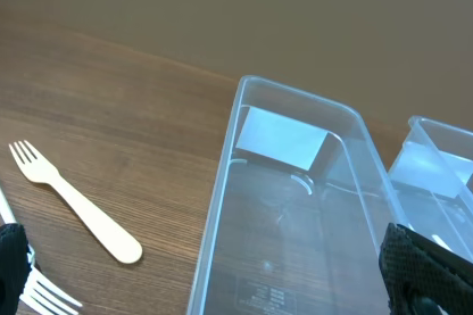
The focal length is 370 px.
**Question:** Quick sanity check: is the cream fork at (40, 171) closer than 20 centimetres to the end effector tips? Reply YES or NO.
**Answer:** NO

